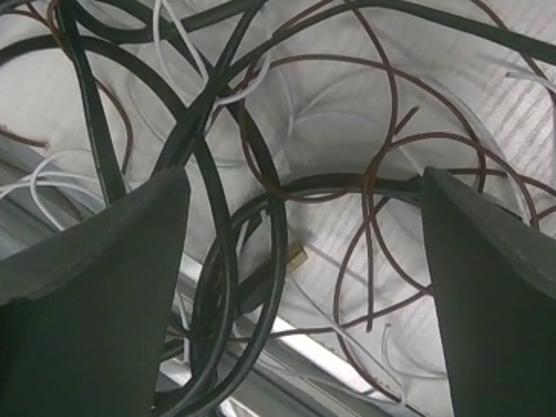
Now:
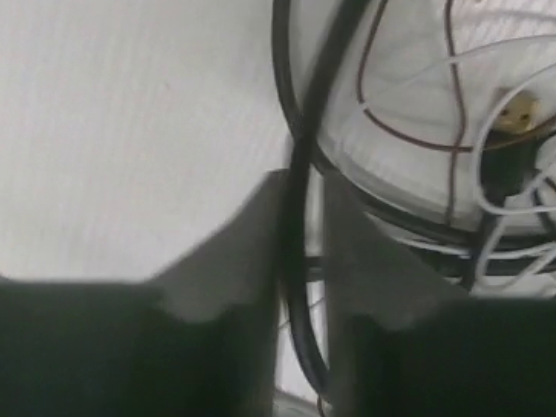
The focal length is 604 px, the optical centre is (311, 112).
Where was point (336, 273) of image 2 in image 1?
on the gripper
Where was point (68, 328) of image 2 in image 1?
on the gripper
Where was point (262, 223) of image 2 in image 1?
on the gripper
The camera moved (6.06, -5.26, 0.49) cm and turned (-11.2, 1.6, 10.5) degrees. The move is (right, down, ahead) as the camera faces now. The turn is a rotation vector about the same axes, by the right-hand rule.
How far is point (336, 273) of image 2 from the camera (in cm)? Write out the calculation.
Match in image 1: it moves with the camera, so can't triangulate
Depth ≈ 8.9 cm
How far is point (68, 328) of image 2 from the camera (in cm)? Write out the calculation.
Match in image 1: it moves with the camera, so can't triangulate
Depth ≈ 3.3 cm
